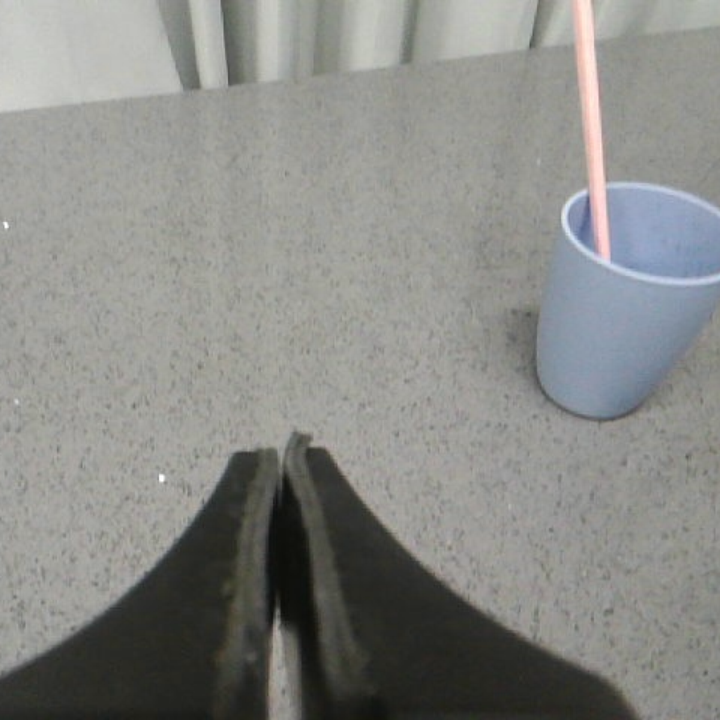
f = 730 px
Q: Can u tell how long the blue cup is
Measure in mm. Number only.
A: 114
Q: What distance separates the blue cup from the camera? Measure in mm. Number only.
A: 321
